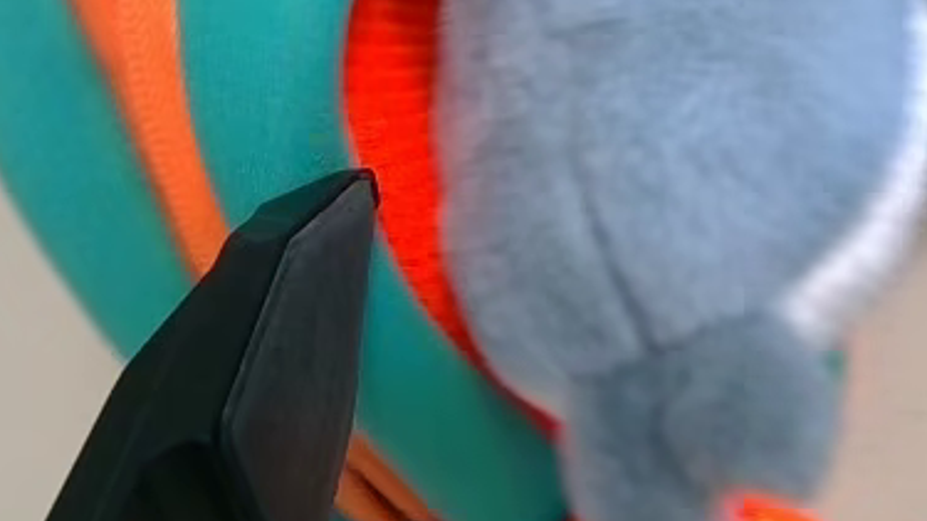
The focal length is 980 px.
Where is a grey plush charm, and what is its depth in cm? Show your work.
Pixel: (698, 77)
Endpoints: (446, 196), (925, 196)
Span in the image = 925 − 446 = 479 px
True span ≈ 5.9 cm
Distance from the camera = focal length × true span / span in the image = 980 × 5.9 / 479 = 12.1 cm
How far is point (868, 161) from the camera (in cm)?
11.0
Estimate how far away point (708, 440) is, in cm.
10.7
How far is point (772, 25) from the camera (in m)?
0.12
